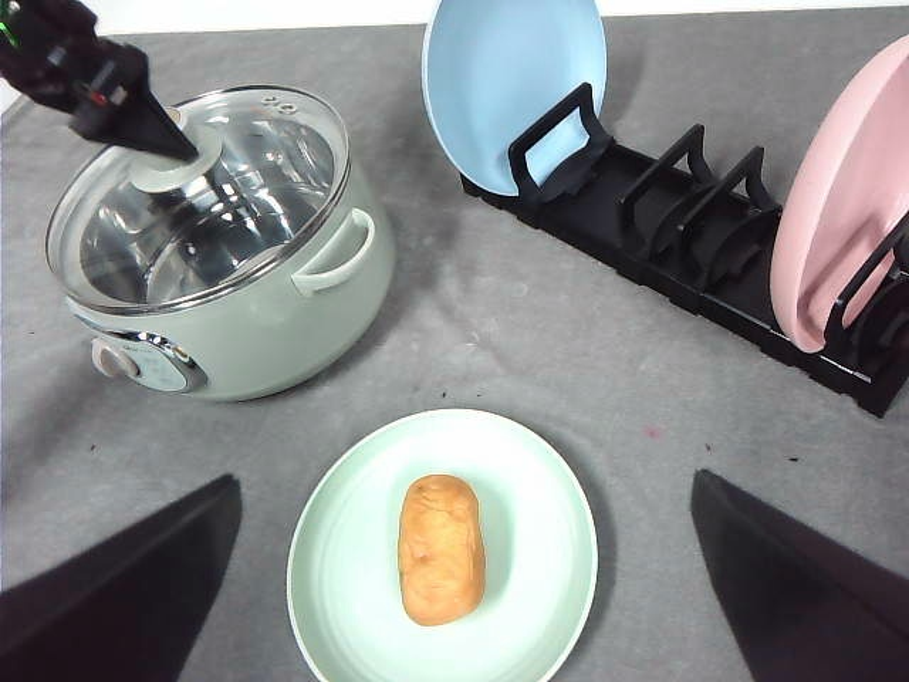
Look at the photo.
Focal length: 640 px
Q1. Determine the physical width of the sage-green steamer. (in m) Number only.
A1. 0.226

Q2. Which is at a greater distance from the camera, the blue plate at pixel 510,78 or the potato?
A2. blue plate

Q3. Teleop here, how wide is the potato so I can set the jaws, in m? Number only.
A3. 0.050

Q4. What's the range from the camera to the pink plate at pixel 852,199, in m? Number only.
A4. 0.447

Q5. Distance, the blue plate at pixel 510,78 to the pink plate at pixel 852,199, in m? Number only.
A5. 0.291

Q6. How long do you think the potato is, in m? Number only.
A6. 0.088

